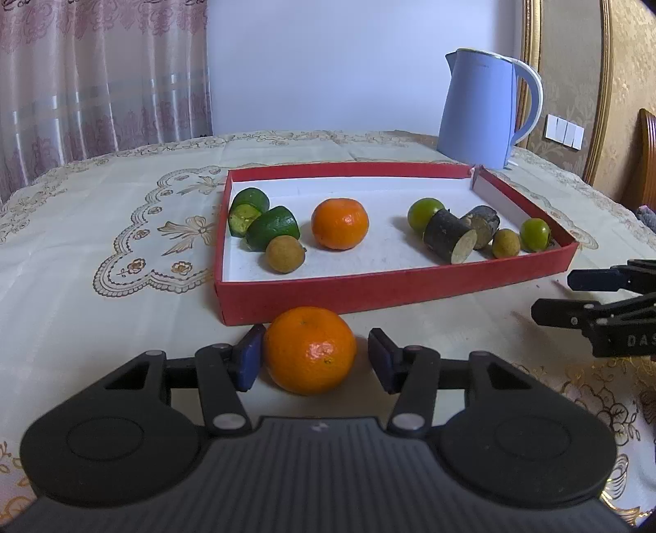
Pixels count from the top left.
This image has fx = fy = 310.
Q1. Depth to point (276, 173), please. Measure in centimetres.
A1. 31 cm, roughly.

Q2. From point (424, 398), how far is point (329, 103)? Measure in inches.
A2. That's roughly 47 in.

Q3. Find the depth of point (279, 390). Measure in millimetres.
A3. 140 mm.

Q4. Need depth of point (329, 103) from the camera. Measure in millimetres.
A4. Estimated at 1081 mm.

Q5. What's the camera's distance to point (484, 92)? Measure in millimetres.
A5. It's about 436 mm away.

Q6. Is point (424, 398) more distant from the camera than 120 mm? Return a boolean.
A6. False

